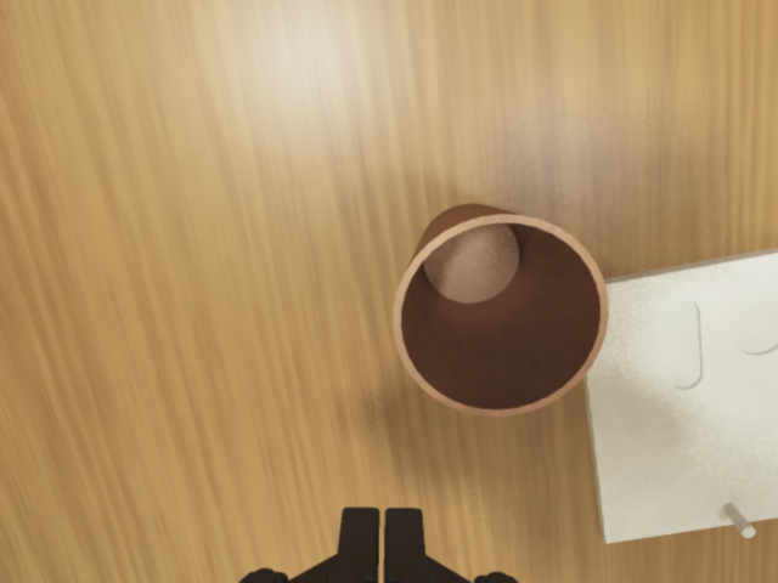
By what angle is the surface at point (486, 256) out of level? Around 0 deg
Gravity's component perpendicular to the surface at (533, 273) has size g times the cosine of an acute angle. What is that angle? Around 83 deg
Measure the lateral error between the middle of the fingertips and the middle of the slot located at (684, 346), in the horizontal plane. Around 16.2 cm
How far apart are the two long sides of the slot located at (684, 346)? Around 1.8 cm
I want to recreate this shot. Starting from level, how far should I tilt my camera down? Around 73 deg
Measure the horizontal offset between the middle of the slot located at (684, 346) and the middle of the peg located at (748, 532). Around 11.1 cm
